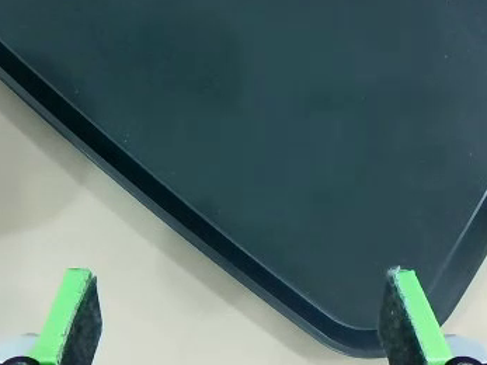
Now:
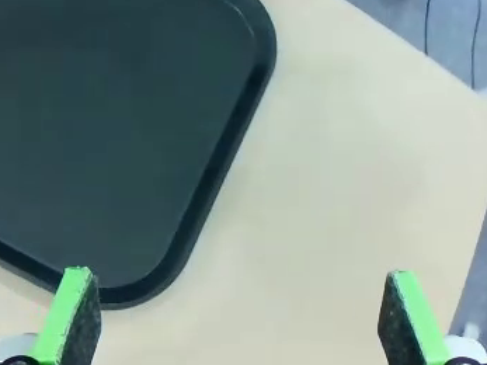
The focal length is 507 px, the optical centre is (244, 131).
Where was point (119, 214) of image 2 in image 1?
[388, 241]
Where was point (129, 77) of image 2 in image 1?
[421, 82]
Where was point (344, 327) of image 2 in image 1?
out of view
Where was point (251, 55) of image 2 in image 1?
out of view
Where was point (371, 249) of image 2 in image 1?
out of view
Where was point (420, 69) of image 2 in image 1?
out of view
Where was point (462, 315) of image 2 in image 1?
out of view
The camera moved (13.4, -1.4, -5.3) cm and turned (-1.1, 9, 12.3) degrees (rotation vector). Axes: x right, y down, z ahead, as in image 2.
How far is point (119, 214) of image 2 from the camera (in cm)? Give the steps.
Same point in image 1: (388, 241)
Lens distortion: too large to triangulate
Depth ≈ 34.0 cm
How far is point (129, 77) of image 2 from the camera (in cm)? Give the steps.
Same point in image 1: (421, 82)
Lens distortion: too large to triangulate
Depth ≈ 36.0 cm
